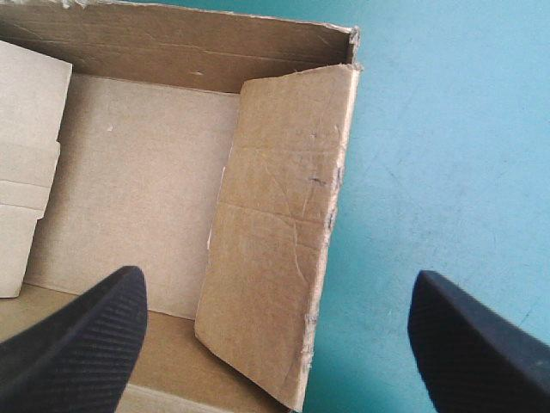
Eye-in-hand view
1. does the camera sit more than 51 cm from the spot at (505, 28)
No.
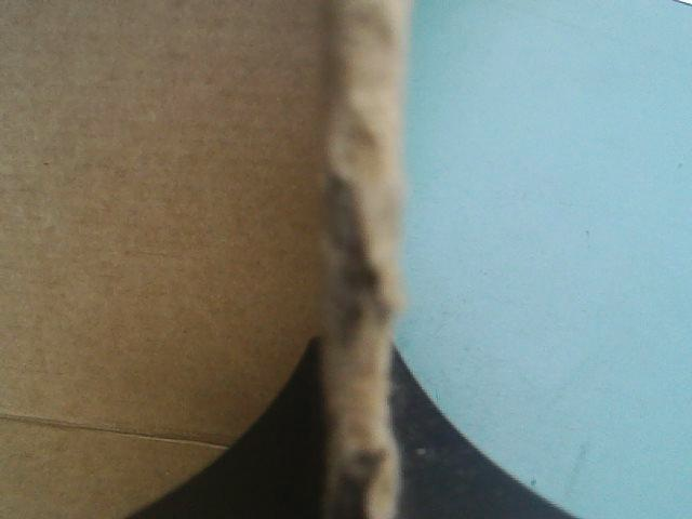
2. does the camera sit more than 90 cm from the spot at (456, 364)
No.
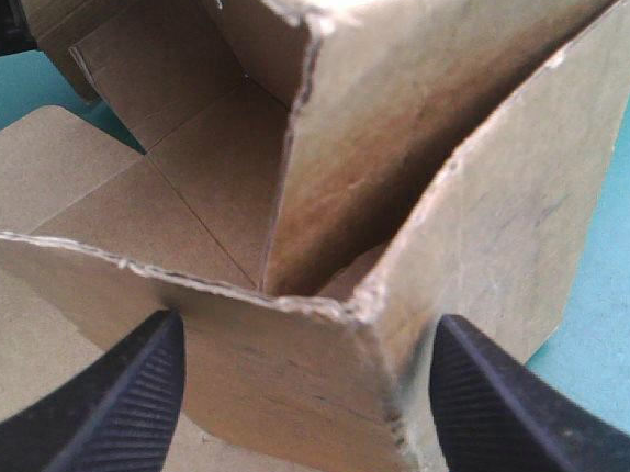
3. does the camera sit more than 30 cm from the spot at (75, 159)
Yes.
